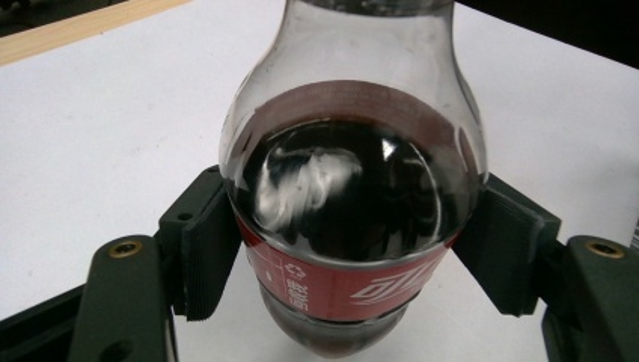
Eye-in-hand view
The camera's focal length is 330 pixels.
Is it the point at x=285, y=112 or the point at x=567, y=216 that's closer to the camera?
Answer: The point at x=285, y=112.
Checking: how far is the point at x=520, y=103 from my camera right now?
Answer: Around 32.3 centimeters.
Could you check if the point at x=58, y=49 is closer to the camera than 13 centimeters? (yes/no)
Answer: No.
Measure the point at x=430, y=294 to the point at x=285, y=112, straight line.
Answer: Around 17.6 centimeters.
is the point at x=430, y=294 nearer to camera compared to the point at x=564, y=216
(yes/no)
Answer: Yes.
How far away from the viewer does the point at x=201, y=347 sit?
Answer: Around 17.5 centimeters.
